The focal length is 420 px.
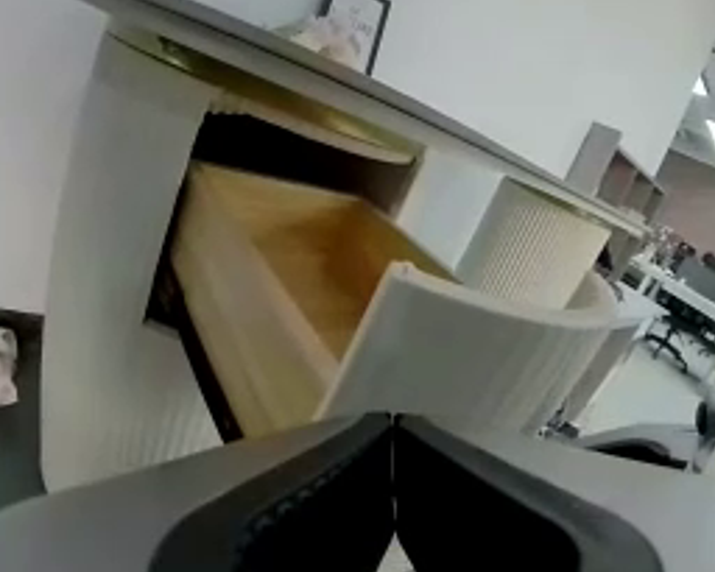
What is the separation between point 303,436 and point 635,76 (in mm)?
1961

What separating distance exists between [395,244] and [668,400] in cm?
348.0

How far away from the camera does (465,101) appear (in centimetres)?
103.8

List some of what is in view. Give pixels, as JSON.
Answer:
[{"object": "open drawer", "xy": [283, 288]}]

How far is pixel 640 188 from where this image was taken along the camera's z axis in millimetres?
1723

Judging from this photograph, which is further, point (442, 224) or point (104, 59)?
point (442, 224)

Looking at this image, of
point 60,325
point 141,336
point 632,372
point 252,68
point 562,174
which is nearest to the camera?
point 252,68

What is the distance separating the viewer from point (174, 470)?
8.7 centimetres

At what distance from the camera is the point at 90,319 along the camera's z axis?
15.74 inches

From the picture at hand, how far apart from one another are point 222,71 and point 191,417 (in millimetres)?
350

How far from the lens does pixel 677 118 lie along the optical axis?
1817mm

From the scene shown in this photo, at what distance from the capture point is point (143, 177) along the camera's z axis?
0.323 m

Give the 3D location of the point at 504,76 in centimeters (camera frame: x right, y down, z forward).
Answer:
(41.5, -59.1, 105.4)

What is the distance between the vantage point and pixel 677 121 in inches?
72.29

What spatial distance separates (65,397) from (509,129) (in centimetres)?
125.5

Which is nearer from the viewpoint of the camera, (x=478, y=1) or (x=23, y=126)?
(x=23, y=126)

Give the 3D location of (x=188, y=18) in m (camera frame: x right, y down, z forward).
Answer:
(-0.098, -0.144, 0.198)

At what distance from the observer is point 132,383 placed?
422 millimetres
